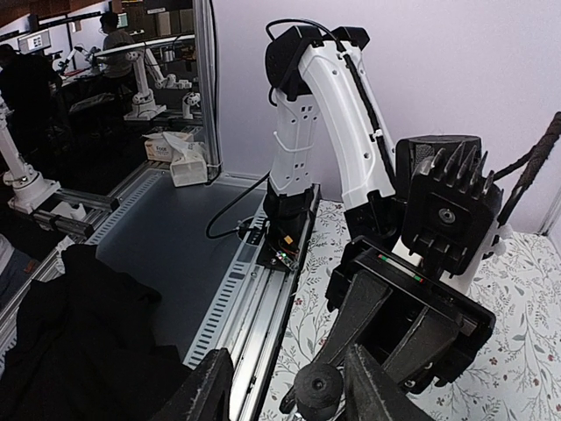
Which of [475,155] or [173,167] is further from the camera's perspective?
[173,167]

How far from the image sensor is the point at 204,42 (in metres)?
0.620

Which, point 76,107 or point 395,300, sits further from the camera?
point 76,107

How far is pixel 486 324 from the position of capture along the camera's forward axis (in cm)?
12.4

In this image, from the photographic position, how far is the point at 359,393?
0.219ft

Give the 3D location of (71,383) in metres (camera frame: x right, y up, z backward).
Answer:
(-0.326, -0.271, -0.327)

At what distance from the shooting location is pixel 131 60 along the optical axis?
1034 millimetres

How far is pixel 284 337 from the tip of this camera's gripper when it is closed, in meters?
0.392

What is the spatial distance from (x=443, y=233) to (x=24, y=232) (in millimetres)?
999

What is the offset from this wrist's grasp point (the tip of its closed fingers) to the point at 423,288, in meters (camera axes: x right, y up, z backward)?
(0.074, 0.010, -0.049)

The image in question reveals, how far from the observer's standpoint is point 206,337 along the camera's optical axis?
0.446m

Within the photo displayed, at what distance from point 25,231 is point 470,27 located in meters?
1.269

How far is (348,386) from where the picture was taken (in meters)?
0.077

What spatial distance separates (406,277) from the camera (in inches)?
5.88

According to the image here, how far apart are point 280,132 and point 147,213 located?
1.432ft

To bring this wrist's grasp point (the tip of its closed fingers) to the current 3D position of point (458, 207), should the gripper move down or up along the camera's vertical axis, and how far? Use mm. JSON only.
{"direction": "up", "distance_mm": 53}

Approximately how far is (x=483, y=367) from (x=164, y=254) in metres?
0.652

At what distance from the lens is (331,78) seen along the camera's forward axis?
27.7 cm

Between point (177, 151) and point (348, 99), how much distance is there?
0.629m

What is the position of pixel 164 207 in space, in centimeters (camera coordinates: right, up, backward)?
(-29.9, 0.3, -72.3)

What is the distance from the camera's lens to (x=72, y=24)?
2.758 m

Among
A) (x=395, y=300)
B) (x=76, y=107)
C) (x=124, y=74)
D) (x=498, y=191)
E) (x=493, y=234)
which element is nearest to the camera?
(x=498, y=191)

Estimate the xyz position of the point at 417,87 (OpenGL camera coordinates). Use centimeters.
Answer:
(30.5, 27.2, -58.5)

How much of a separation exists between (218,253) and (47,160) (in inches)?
120.09

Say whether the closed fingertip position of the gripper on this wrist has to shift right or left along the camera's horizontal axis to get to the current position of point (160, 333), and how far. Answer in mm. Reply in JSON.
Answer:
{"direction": "left", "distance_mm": 204}

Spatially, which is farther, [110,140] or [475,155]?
[110,140]

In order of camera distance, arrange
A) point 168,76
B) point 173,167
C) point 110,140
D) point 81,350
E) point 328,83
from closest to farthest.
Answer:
point 328,83 → point 81,350 → point 173,167 → point 168,76 → point 110,140
